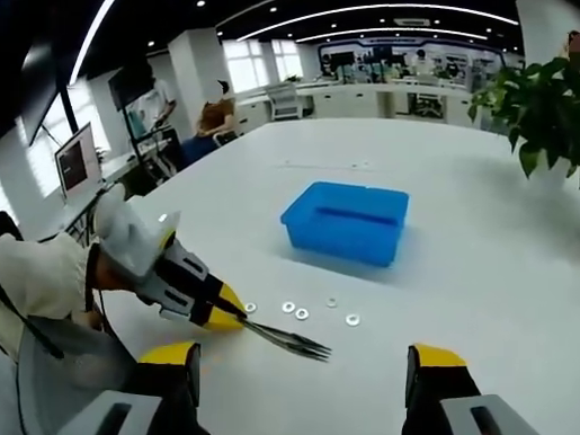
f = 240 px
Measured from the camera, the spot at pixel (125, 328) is 28 centimetres away.
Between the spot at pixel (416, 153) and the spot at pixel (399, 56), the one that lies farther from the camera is the spot at pixel (399, 56).
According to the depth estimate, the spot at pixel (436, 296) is 24 centimetres from the camera.
